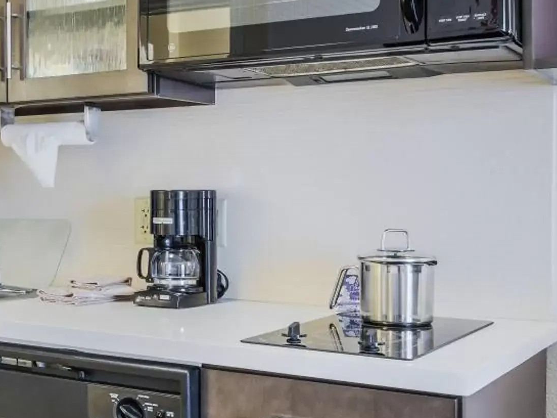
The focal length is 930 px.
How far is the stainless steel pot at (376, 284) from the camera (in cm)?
186.4
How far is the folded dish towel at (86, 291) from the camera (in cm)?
246.9
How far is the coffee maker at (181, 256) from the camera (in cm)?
235.2
